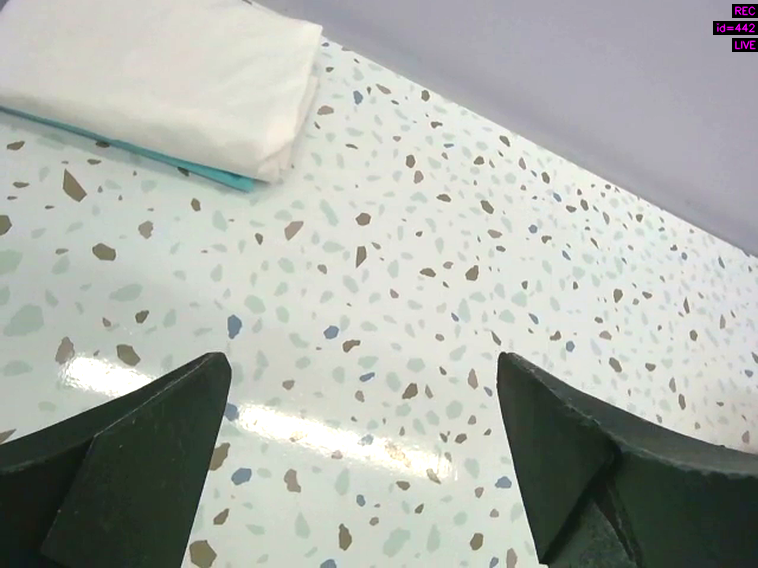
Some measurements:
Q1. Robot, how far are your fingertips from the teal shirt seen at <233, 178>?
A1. About 35.0cm.

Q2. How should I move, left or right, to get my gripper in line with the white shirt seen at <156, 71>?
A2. Should be left.

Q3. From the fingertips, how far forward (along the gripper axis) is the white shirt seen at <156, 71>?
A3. Something like 33.8cm.

